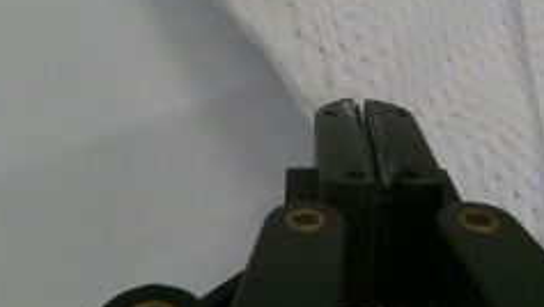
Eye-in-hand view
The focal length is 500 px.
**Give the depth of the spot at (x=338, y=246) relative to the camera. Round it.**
Approximately 7 cm

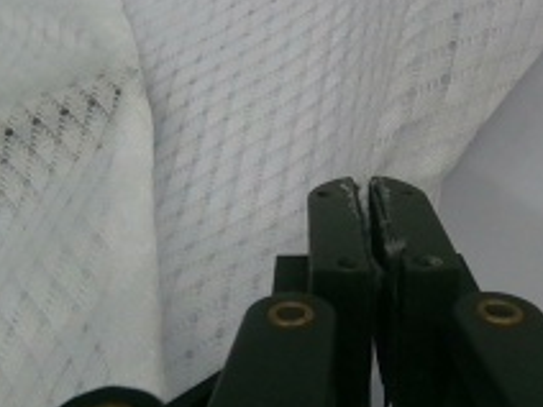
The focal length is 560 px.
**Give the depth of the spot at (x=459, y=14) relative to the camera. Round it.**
Approximately 11 cm

